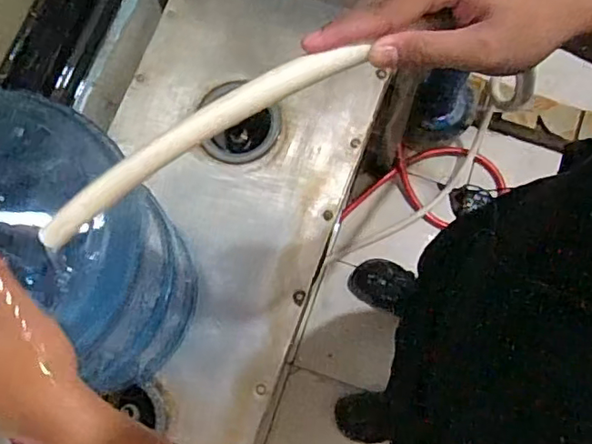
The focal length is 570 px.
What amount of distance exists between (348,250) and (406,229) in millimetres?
167

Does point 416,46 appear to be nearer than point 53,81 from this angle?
Yes

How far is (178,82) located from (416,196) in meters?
0.85

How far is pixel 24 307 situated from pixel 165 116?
0.50 meters

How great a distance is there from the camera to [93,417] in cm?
37.8

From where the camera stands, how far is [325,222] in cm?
81.6

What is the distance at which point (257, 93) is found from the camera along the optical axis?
1.102 ft

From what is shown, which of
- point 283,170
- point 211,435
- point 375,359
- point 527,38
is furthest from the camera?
point 375,359

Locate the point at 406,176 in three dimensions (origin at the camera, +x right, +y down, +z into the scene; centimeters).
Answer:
(29.8, -12.1, 152.6)

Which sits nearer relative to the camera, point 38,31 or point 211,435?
point 211,435

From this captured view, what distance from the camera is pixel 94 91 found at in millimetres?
935

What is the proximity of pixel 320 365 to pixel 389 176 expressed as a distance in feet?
1.72

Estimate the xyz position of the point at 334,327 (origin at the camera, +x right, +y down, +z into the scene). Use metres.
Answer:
(0.098, 0.273, 1.464)

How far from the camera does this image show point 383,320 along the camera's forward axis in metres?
1.47

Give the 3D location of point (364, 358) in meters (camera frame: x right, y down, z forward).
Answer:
(0.172, 0.344, 1.436)

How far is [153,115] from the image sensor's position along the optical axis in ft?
2.79

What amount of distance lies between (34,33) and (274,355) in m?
0.60

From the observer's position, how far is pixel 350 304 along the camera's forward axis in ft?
4.88

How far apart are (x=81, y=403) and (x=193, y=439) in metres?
0.40

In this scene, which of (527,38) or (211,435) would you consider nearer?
(527,38)

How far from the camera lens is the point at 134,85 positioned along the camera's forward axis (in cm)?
85.5

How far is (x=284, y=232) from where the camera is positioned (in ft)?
2.69

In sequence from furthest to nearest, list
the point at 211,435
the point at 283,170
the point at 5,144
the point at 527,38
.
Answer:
the point at 283,170 > the point at 211,435 > the point at 5,144 > the point at 527,38
